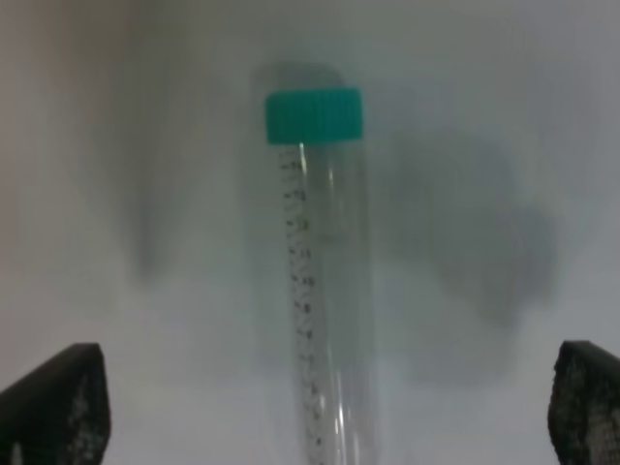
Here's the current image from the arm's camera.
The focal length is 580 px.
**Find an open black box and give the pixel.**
not in the image

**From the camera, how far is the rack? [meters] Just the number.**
not visible

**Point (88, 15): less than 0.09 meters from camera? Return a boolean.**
false

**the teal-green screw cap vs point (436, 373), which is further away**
point (436, 373)

